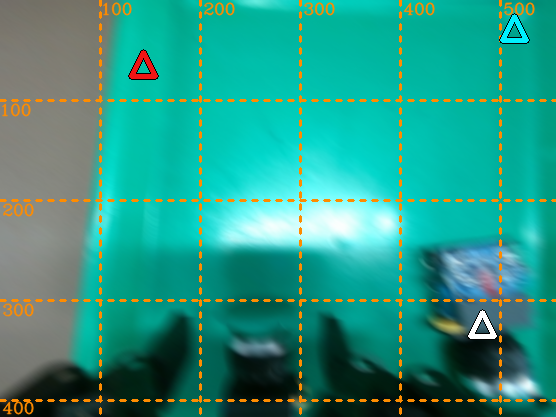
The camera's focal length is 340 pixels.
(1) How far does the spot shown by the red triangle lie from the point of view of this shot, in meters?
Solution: 0.181 meters, roughly.
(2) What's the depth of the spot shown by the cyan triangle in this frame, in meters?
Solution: Estimated at 0.195 meters.
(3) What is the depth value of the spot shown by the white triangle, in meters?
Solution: It's about 0.148 meters away.
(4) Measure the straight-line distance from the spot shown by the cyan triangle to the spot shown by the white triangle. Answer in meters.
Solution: Close to 0.171 meters.
